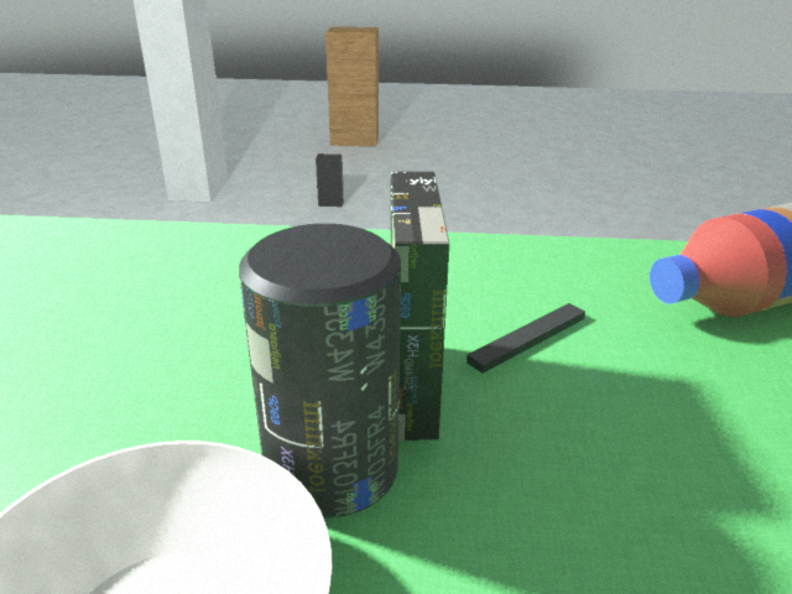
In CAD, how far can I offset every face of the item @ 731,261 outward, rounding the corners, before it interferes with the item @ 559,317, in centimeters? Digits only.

5

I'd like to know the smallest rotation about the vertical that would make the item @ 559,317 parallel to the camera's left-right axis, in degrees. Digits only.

39

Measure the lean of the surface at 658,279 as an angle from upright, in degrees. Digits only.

0

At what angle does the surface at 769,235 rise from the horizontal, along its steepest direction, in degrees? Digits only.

30

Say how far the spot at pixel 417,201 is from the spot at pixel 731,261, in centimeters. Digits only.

22

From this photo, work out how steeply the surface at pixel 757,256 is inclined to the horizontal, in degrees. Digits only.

56

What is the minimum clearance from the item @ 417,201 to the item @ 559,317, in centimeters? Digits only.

2

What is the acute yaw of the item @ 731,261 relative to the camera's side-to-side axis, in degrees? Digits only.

23

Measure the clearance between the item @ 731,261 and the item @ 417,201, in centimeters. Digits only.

15

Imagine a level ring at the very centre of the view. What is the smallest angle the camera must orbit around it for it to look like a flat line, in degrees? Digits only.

31

